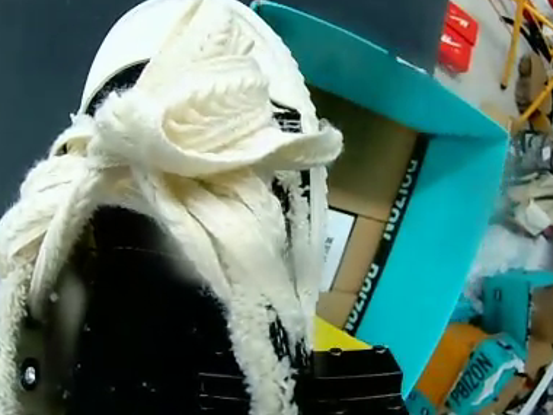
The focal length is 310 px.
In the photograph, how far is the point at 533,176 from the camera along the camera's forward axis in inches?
42.16

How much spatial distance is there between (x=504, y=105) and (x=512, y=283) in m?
1.034

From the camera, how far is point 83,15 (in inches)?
10.61

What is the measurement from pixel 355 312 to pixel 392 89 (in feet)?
0.989

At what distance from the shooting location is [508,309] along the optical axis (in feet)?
3.379

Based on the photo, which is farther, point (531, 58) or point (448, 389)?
point (531, 58)

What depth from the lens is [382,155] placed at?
38.9 centimetres

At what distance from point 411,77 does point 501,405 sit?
82.41 inches

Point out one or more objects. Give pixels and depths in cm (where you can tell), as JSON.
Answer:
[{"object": "shoebox", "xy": [418, 200], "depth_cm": 36.5}, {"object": "shoe", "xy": [172, 287]}]

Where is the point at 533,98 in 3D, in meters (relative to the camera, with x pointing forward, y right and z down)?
(1.308, 1.561, -0.690)

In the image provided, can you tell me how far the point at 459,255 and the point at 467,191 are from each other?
0.242 ft

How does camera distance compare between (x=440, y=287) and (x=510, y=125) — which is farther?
(x=510, y=125)

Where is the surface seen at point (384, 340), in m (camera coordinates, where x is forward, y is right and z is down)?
(0.349, 0.136, 0.170)

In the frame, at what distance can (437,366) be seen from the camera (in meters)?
1.088

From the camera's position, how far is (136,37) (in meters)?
0.091

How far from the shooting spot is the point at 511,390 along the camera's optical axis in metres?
1.202

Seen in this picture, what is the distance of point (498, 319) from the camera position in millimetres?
1077

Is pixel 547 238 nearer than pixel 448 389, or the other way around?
pixel 448 389
